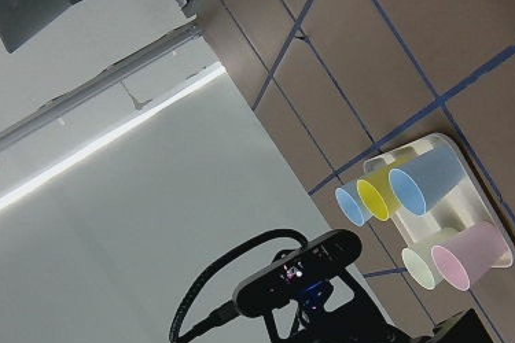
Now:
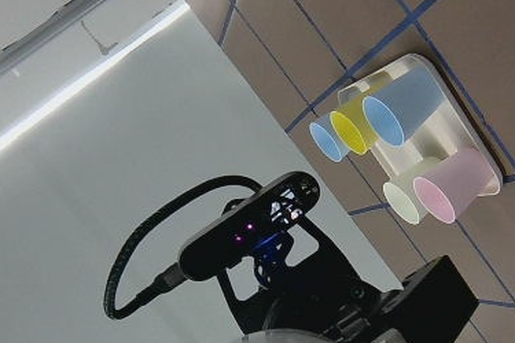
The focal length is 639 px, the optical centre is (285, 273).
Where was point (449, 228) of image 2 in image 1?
[463, 295]
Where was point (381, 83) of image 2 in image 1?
[406, 157]
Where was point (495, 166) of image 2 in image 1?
[509, 240]
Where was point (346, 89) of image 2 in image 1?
[372, 160]
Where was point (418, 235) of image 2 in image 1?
[430, 300]
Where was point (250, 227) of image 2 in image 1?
[299, 274]
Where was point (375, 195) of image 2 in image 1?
[391, 260]
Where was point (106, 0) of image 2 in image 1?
[152, 62]
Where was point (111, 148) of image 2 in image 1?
[137, 197]
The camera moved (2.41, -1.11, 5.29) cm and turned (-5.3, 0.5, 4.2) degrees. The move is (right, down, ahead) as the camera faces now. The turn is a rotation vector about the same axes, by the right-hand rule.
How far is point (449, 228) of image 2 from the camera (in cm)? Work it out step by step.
Same point in image 1: (463, 295)
Lens distortion: small
With the camera's turn undone = (463, 295) rotated by (5.3, -0.5, -4.2) degrees = (456, 223)
Parallax in x = 456 - 449 = 7 px, too small to triangulate
Estimated depth ≈ 108.7 cm
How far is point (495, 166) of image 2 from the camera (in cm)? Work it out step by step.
Same point in image 1: (509, 240)
Lens distortion: small
With the camera's turn undone = (509, 240) rotated by (5.3, -0.5, -4.2) degrees = (500, 164)
Parallax in x = 500 - 495 = 5 px, too small to triangulate
Estimated depth ≈ 83.1 cm
